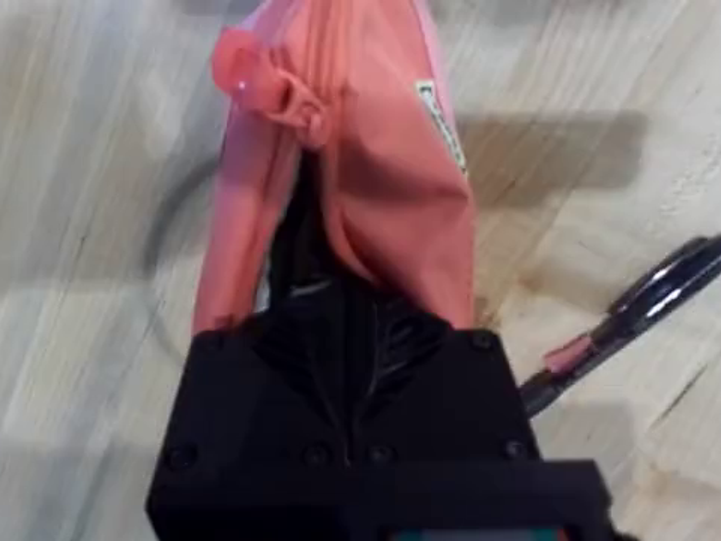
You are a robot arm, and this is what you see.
Query: The pinkish clip @ (245,69) is how far from the camera (inches)? Number only.
Result: 6.6
Query: The point at (18,438) is how far from the camera (inches)? Number only.
Result: 11.3
Query: The point at (559,96) is how far from the camera (inches)? Number only.
Result: 8.6
Query: The point at (601,289) is how far from the camera (inches)? Number only.
Result: 9.4
Query: The point at (555,120) is how far from the camera (inches)? Number only.
Result: 8.7
